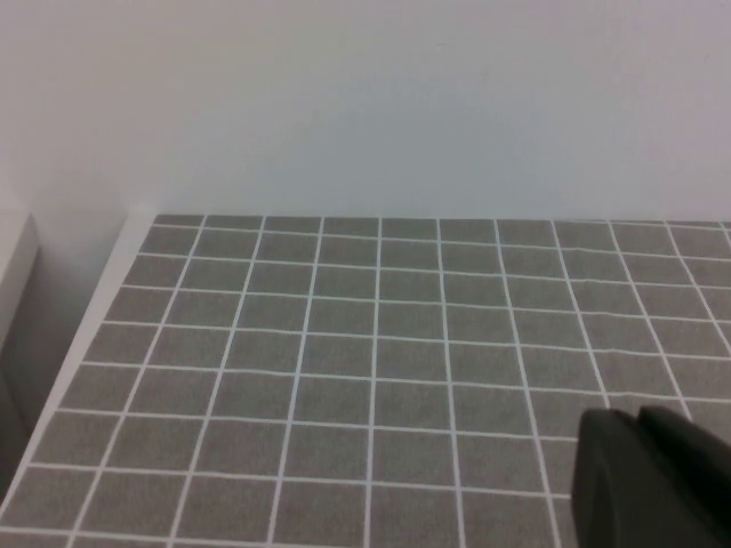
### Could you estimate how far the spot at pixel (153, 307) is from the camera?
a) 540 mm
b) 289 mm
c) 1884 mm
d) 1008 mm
a)

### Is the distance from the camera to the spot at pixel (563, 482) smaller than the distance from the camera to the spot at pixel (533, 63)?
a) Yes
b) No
a)

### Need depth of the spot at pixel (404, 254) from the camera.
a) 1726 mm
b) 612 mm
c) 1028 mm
b)

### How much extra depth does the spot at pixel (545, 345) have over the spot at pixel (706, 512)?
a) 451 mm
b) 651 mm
a)

